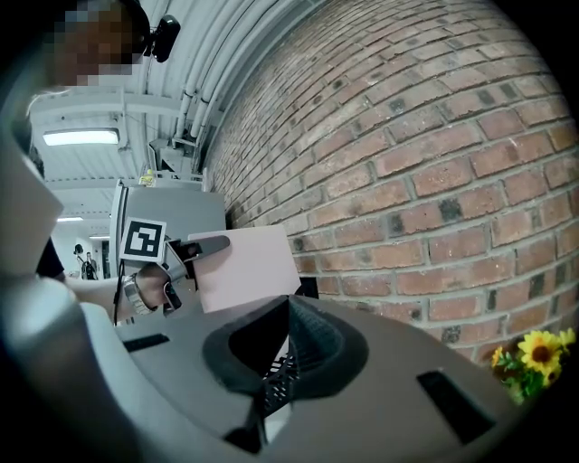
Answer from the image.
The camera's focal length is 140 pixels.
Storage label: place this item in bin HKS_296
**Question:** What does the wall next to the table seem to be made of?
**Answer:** Brick

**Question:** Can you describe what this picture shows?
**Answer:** A wide-angle gripper camera view shows a person at a grey surface with a pale pink flat item held in another gripper bearing a black-and-white marker, with yellow flowers off to one side.

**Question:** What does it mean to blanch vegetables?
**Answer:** Boil them briefly, then cool them in ice water

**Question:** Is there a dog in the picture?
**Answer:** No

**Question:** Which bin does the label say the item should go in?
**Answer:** HKS_296

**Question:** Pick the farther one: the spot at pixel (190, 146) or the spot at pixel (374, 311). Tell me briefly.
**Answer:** the spot at pixel (190, 146)

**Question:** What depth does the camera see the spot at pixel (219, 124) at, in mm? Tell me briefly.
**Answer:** 1216 mm, roughly.

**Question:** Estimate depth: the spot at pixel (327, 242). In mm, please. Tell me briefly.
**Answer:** That's 330 mm.

